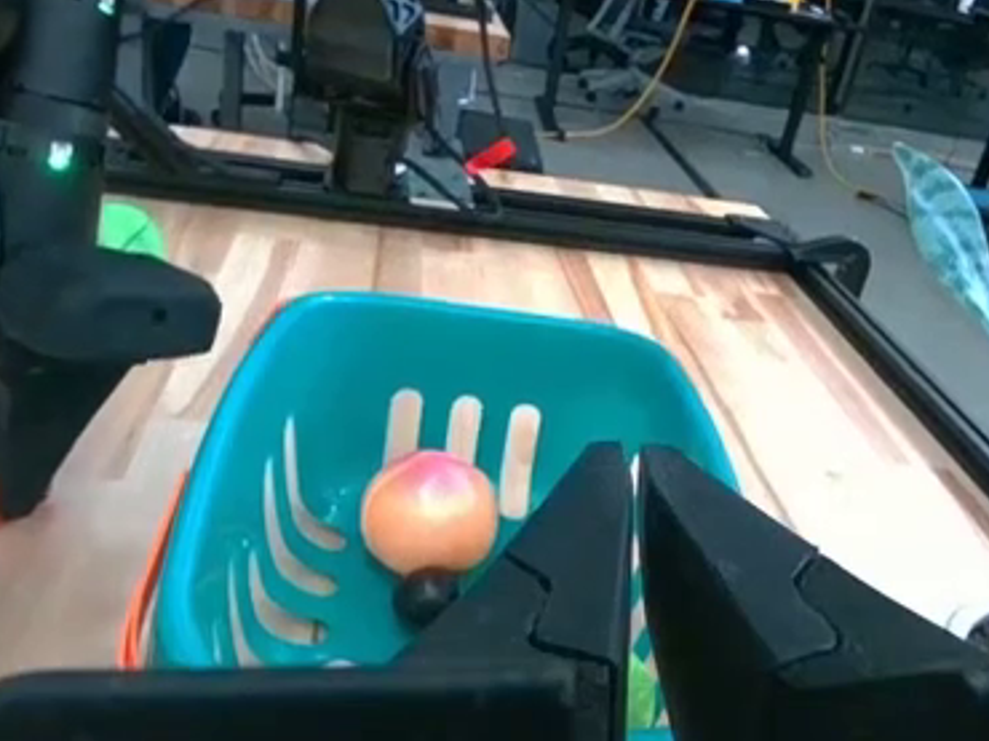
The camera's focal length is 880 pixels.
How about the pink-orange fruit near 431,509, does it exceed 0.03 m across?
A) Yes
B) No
A)
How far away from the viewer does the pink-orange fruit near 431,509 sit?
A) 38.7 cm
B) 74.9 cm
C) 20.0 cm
A)
